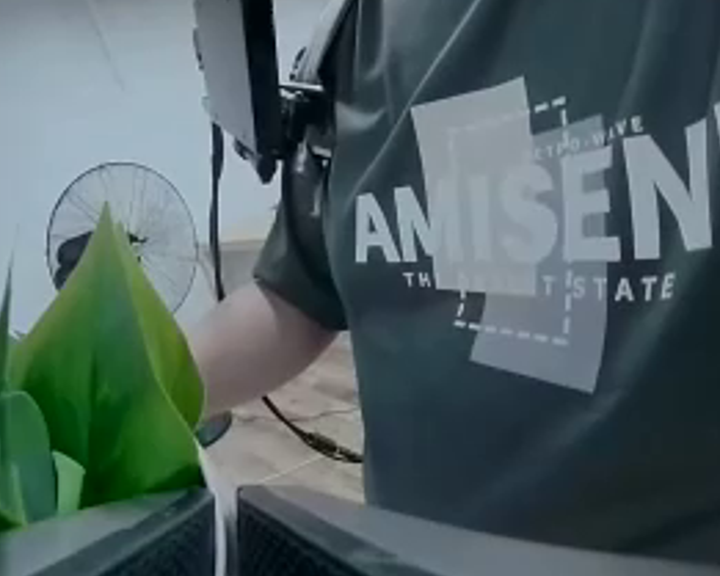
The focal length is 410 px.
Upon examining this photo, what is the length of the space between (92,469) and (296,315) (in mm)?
266

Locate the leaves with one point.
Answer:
[26, 409]

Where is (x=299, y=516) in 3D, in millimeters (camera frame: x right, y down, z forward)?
(-11, 50, 85)

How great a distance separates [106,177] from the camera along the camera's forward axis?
1.558 meters

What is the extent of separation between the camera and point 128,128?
2.330 meters

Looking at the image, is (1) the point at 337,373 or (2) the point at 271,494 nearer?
(2) the point at 271,494

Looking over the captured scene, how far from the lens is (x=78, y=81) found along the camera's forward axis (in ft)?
6.759

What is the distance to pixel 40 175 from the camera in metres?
1.925

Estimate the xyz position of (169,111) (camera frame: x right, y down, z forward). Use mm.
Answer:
(-1254, -1254, 2533)

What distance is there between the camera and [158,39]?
2.442 metres

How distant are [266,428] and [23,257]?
1.730 metres

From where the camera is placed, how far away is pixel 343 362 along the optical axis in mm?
2416

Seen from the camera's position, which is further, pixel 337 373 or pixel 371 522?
pixel 337 373

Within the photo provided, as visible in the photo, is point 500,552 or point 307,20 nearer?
point 500,552

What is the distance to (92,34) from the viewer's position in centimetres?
209.7

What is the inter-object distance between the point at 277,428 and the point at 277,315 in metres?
1.785

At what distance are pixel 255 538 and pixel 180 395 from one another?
0.041 metres

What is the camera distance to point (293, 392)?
2230 millimetres
